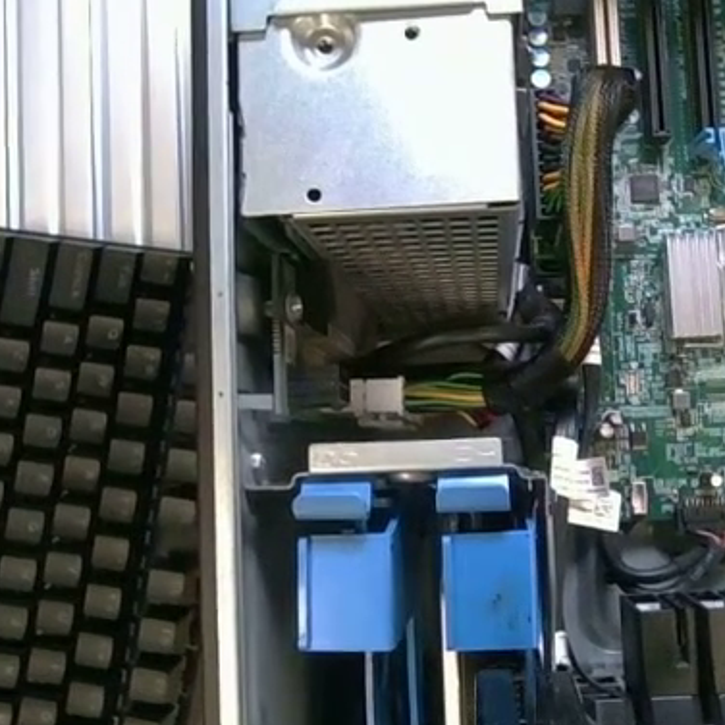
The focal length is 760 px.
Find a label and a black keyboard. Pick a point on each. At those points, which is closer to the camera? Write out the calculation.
Label: at (596, 513), depth ≈ 25.3 cm
Black keyboard: at (39, 664), depth ≈ 30.1 cm
Compare the depths: 25.3 < 30.1
Closer to the camera: label
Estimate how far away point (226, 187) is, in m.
0.169
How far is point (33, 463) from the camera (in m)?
0.308
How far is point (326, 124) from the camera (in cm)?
17.2
